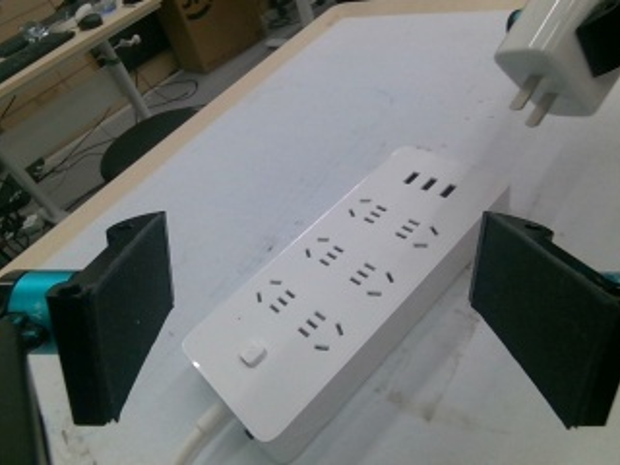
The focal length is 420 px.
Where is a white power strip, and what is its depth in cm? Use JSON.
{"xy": [340, 291], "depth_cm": 23.9}
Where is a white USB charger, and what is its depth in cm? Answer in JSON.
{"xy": [553, 53], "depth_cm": 15.8}
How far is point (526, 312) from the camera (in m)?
0.086
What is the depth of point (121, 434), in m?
0.247
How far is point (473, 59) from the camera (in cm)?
43.9
